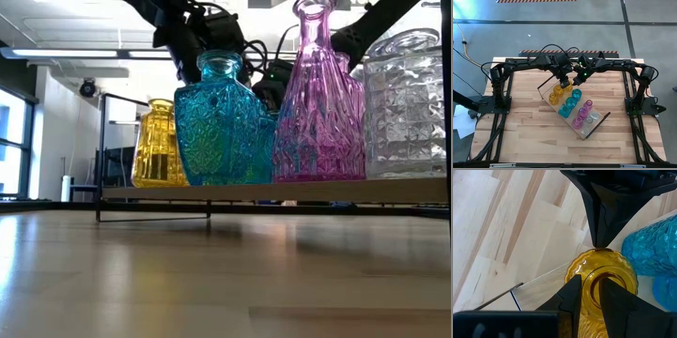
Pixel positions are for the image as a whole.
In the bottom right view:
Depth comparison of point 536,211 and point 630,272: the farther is point 536,211.
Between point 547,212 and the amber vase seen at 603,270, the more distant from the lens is point 547,212.
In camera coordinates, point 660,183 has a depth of 9 centimetres.
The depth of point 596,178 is 10 centimetres.
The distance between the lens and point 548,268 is 24 centimetres.
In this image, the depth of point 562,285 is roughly 19 centimetres.
